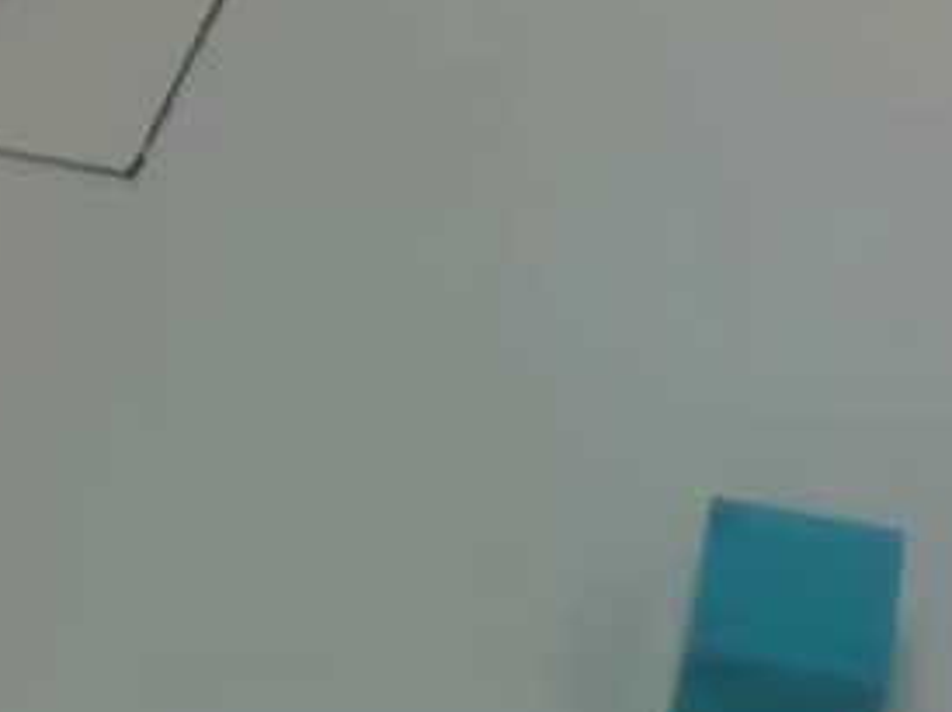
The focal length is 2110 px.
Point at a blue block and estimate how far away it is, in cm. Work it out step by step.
Pixel: (797, 602)
Edge pixels: (694, 628), (891, 667)
Size in pixels = sqrt((891 - 694)^2 + (667 - 628)^2) = 201 px
Real size ≈ 3.7 cm
Distance = focal length * real size / size in pixels = 2110 * 3.7 / 201 = 38.8 cm
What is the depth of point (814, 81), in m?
0.571
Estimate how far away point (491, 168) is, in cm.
53.6
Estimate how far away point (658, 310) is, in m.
0.508
